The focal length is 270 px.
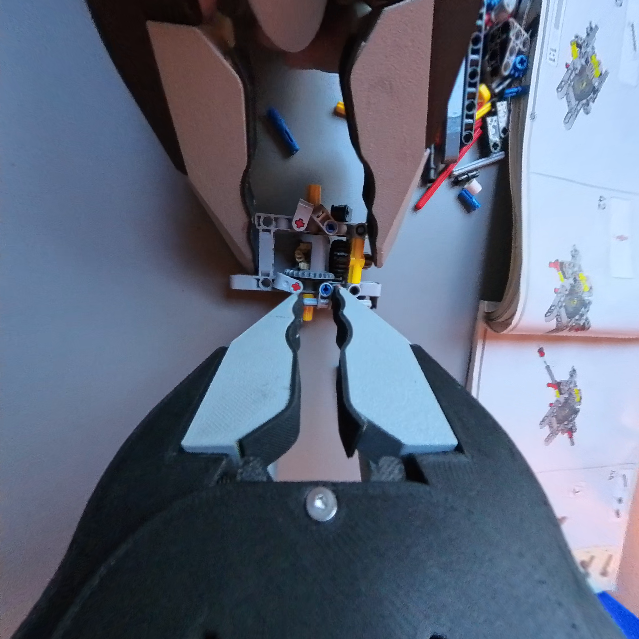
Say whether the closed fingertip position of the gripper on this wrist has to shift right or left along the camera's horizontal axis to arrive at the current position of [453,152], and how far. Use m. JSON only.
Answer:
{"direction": "right", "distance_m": 0.081}

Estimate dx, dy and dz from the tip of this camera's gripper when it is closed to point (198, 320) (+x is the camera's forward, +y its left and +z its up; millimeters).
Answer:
(6, 71, -15)

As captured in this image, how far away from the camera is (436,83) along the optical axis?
8.5 centimetres

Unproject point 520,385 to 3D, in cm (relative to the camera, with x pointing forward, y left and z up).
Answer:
(20.7, -15.5, -5.1)

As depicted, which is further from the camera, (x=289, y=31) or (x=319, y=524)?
(x=289, y=31)

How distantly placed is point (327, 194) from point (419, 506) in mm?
158

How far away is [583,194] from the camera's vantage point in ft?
0.581

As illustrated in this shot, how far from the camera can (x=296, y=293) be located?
0.466ft

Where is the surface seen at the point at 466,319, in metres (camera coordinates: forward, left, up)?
(0.194, -0.106, 0.000)

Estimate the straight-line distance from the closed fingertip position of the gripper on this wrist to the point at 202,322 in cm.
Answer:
7.1

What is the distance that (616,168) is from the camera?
0.183 m

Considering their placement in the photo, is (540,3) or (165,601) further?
(540,3)

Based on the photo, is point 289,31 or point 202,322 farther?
point 202,322

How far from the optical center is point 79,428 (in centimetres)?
15.4

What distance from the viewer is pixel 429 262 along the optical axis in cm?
18.2

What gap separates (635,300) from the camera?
184mm

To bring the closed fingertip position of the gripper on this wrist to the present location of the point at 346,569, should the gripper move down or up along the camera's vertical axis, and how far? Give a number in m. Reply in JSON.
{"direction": "down", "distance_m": 0.053}

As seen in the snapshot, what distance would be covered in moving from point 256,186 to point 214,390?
0.404 ft

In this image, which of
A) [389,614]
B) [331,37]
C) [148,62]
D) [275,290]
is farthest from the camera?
[275,290]

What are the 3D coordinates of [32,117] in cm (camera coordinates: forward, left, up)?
(12.9, 13.8, 9.7)

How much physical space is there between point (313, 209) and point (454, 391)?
104 mm

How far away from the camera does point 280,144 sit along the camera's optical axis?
6.02 inches

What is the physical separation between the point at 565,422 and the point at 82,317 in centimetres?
35.1

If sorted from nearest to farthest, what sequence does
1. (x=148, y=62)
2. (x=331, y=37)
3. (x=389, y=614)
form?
(x=389, y=614), (x=148, y=62), (x=331, y=37)

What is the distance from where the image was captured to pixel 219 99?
0.086m

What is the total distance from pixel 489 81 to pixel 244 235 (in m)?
0.179

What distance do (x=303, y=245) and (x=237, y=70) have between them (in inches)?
3.03
